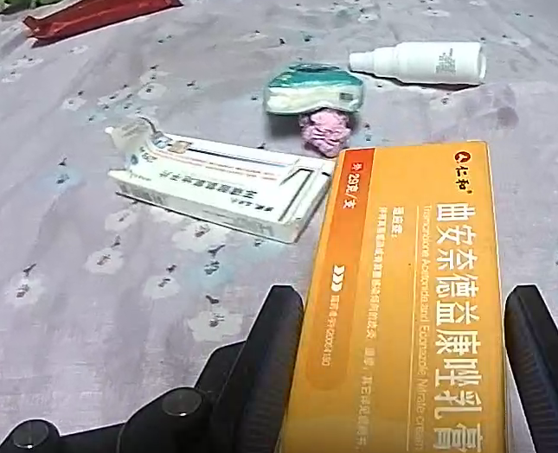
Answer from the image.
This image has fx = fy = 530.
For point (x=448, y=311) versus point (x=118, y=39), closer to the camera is point (x=448, y=311).
